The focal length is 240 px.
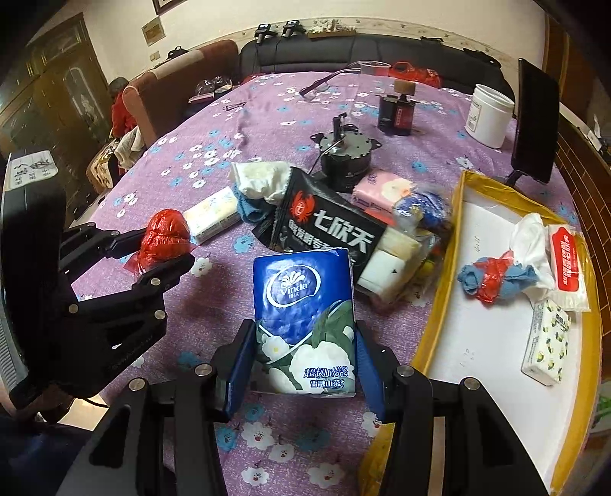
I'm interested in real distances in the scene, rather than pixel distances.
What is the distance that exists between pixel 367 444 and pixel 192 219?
10.80 inches

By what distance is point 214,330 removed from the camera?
0.190 meters

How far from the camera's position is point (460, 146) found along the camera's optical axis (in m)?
0.286

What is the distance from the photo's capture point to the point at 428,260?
17.6cm

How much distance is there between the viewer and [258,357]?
0.107m

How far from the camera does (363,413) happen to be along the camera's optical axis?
14.3 cm

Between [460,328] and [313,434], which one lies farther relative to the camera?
[460,328]

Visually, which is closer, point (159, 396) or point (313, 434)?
point (159, 396)

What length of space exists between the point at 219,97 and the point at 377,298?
1632mm

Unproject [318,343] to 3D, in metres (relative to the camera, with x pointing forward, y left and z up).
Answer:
(0.103, -0.008, -0.037)

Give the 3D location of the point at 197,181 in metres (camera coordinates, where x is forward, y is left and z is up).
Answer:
(0.309, 0.155, 0.121)

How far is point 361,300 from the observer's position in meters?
0.190

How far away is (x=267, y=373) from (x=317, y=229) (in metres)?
0.104

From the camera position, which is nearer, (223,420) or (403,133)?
(223,420)

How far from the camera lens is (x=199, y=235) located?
232mm

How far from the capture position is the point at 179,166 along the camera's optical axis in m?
0.345

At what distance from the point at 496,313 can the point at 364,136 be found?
9.08 inches
